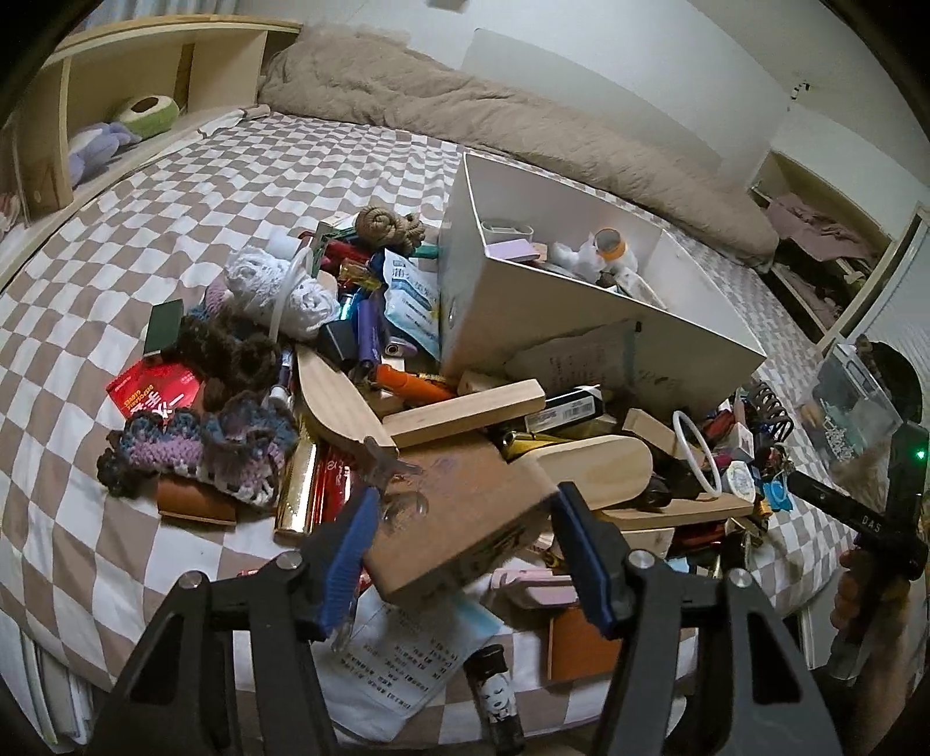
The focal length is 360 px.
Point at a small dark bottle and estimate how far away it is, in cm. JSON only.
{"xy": [486, 667], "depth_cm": 14.3}
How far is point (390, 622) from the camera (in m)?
0.14
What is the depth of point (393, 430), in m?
0.20
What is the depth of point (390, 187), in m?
0.49
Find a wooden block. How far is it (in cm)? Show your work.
Location: (515, 400)
Edges: (460, 396), (469, 430)
Apparent size = √((469 − 460)² + (430 − 396)²) = 35 px
Actual size ≈ 2.1 cm
Distance from the camera = focal length × actual size / apparent size = 360 × 2.1 / 35 = 21.6 cm
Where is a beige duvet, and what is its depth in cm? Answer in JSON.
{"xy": [392, 98], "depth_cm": 69.3}
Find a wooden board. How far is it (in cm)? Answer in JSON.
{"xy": [340, 416], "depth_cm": 19.0}
